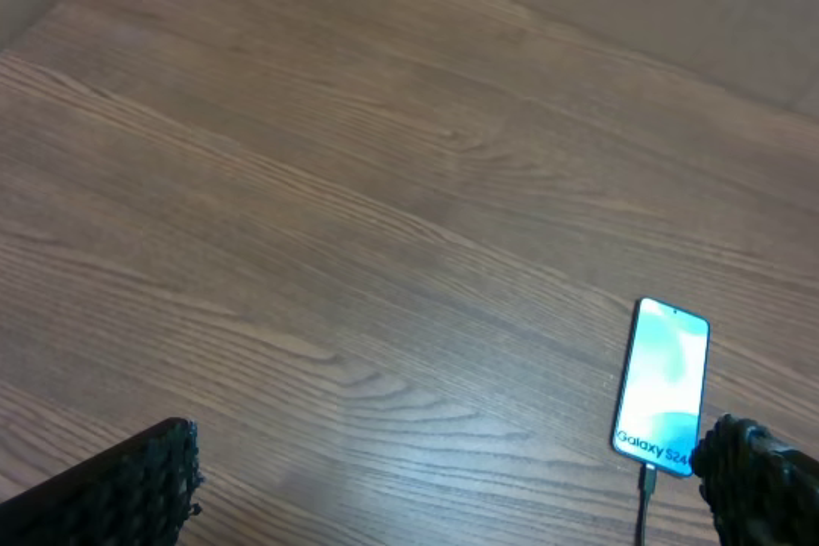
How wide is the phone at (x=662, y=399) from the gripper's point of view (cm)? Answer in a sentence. The physical width of the phone at (x=662, y=399) comes out to 7.5 cm.
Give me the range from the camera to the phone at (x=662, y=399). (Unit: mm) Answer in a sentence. The phone at (x=662, y=399) is at a depth of 452 mm.
